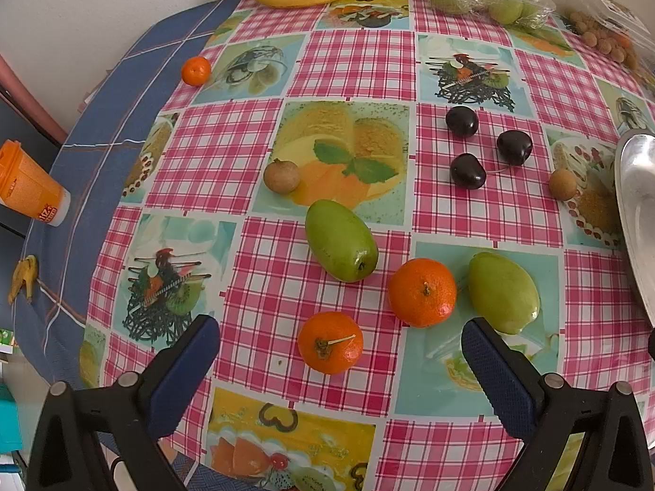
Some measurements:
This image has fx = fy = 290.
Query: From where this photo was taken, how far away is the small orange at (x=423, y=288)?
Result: 14.7cm
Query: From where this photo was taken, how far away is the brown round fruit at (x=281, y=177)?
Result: 19.9cm
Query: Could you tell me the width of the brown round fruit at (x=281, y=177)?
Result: 2.7cm
